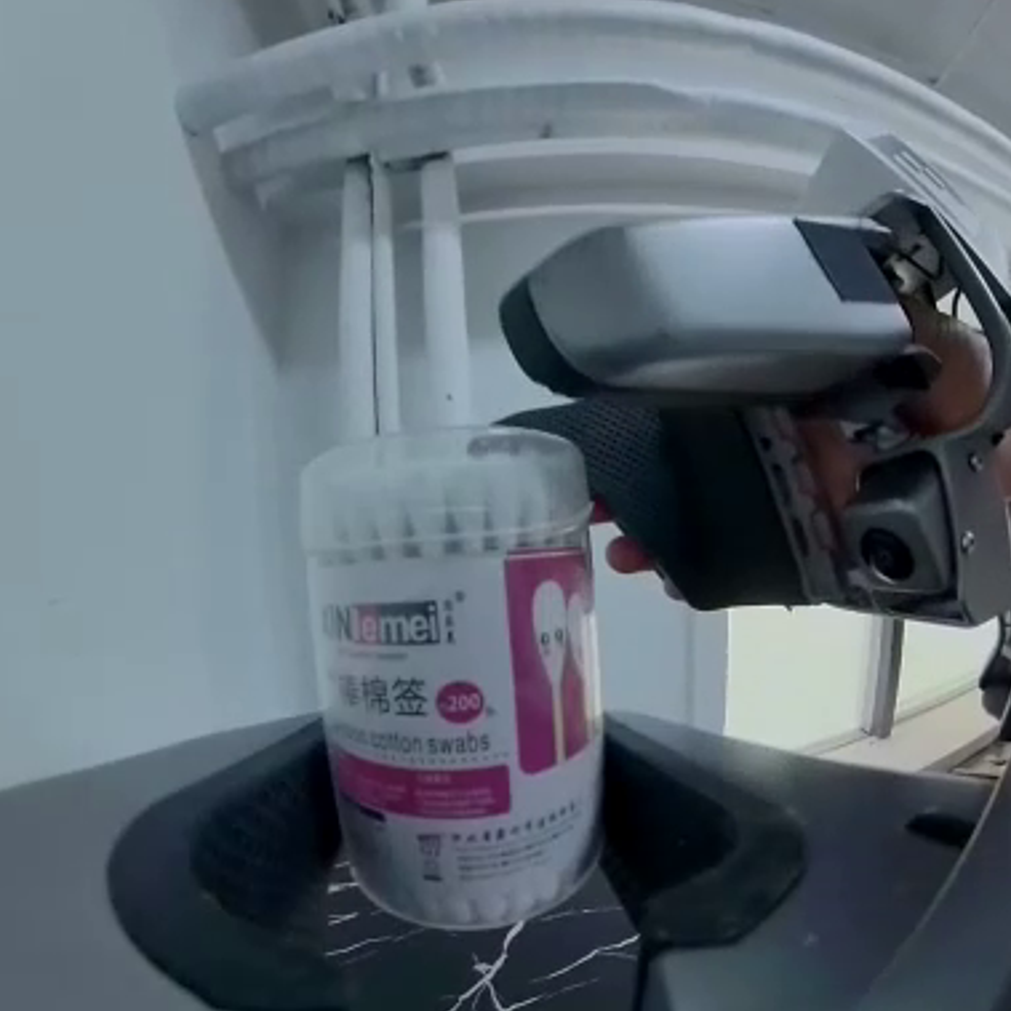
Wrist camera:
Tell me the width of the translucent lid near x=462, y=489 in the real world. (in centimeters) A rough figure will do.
roughly 2 cm

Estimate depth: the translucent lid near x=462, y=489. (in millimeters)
roughly 61 mm

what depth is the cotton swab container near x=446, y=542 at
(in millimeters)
roughly 60 mm

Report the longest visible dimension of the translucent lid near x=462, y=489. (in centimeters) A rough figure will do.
roughly 5 cm

